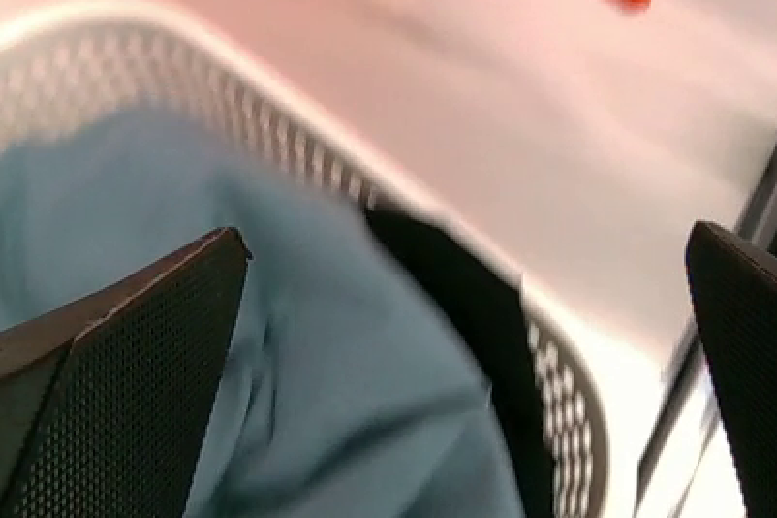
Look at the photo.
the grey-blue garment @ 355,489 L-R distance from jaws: 3.1cm to the left
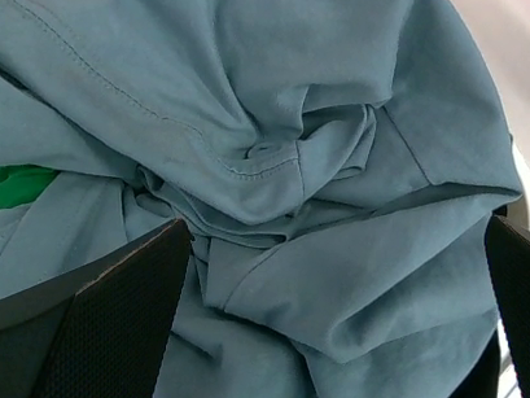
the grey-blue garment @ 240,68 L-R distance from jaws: 4.4cm to the left
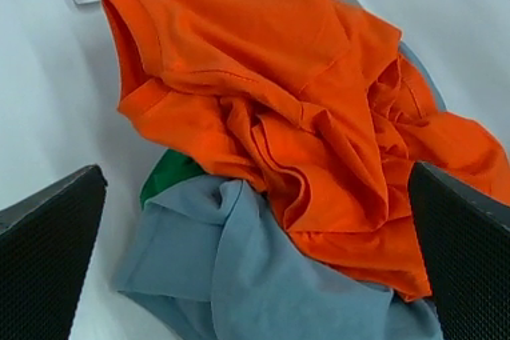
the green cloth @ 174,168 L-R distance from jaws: 6.1cm to the left
